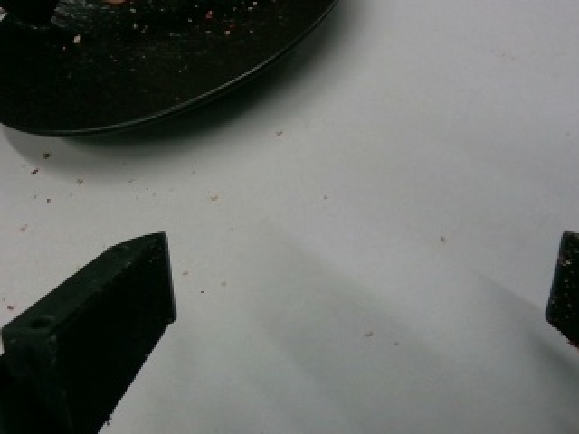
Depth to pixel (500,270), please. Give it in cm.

About 11.2 cm

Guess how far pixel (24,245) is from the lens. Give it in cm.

About 17.0 cm

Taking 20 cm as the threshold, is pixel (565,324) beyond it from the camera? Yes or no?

No

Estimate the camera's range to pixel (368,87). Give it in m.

About 0.170 m

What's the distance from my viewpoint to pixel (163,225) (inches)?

About 6.2 in

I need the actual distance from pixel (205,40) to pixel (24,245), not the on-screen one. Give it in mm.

About 126 mm

